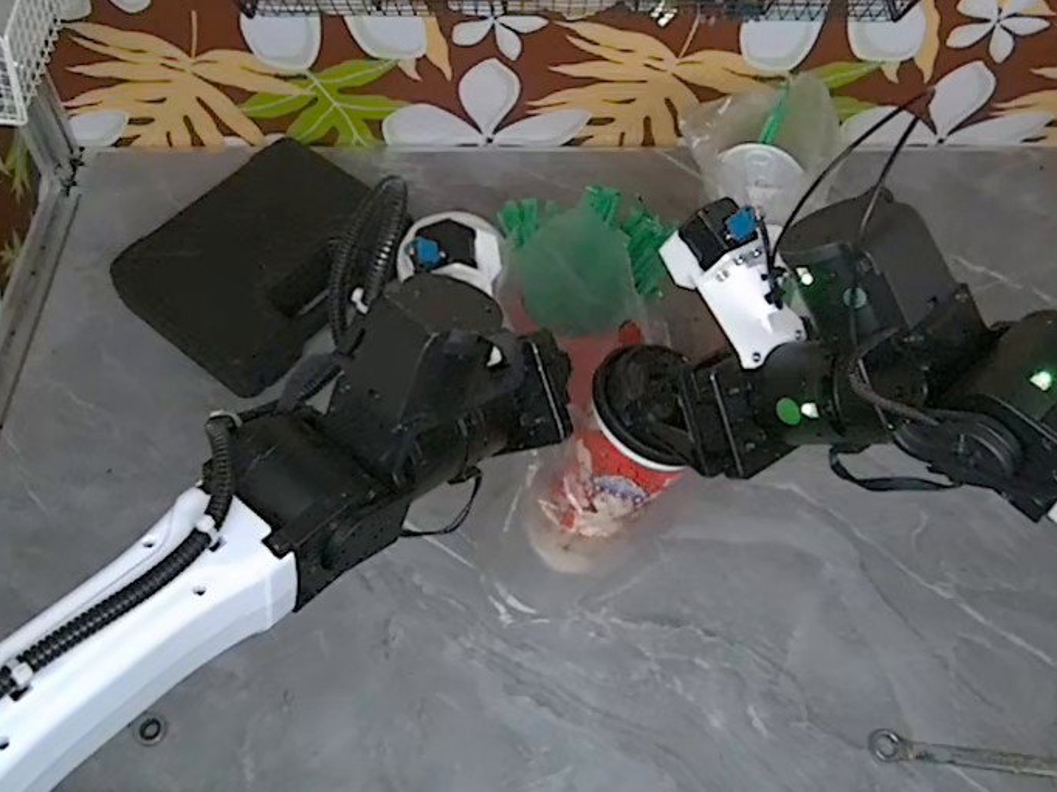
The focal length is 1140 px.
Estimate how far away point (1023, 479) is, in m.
0.497
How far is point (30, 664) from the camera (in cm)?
45.5
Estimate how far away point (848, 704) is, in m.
0.871
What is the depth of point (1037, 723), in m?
0.863
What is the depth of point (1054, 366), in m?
0.499
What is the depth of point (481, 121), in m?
1.244
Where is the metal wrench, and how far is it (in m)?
(885, 744), 0.849 m
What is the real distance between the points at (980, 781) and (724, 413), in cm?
43.4
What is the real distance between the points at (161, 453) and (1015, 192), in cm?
89.8
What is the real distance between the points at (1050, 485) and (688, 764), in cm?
45.9
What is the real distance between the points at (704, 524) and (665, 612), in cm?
8.5
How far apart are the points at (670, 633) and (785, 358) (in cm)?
37.6
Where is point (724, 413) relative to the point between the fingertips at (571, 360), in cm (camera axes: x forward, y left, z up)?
-16.0, -7.9, -1.6
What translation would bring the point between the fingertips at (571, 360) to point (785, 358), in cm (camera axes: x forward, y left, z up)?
-15.6, -11.3, 1.3
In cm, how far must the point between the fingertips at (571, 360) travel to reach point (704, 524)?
26.9
